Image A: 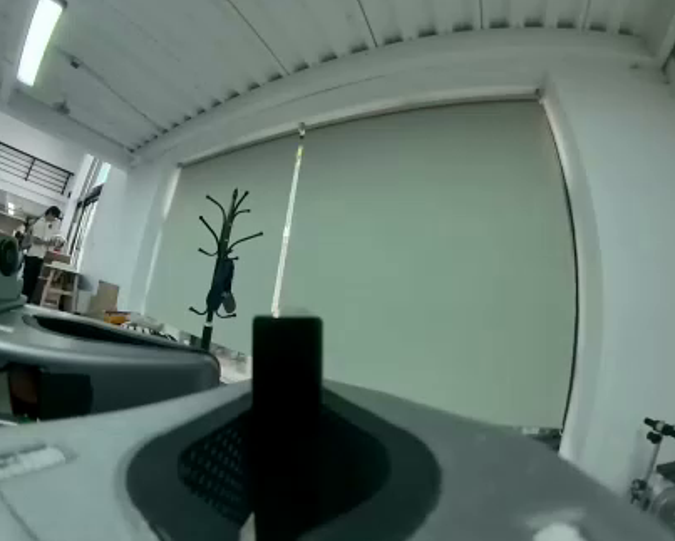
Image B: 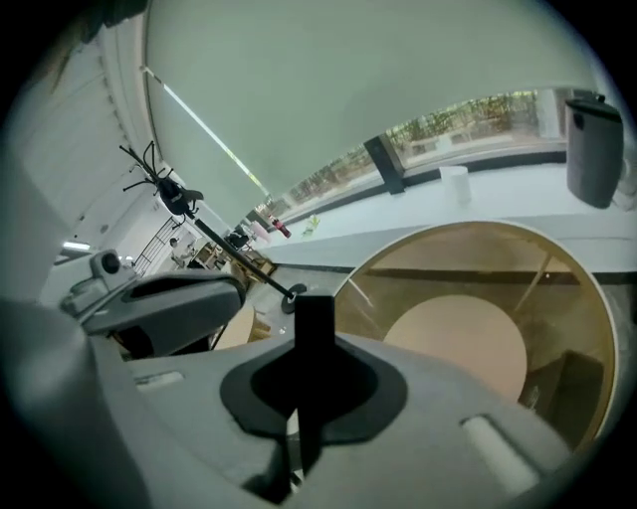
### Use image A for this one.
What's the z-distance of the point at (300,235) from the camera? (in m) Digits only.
1.75

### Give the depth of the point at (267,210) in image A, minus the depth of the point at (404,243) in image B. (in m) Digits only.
1.52

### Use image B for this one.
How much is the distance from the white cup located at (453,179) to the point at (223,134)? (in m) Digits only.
1.29

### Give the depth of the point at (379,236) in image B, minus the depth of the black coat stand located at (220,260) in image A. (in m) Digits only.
-0.66

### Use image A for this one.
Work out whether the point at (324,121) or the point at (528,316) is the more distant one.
point at (324,121)

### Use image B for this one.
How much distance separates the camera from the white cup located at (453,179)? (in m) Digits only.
0.36

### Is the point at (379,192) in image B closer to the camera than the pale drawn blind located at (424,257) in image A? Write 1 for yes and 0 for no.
1

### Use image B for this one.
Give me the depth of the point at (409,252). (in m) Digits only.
0.38

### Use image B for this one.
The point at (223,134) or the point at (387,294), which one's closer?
point at (387,294)

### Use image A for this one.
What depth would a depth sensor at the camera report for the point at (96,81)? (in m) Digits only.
1.40

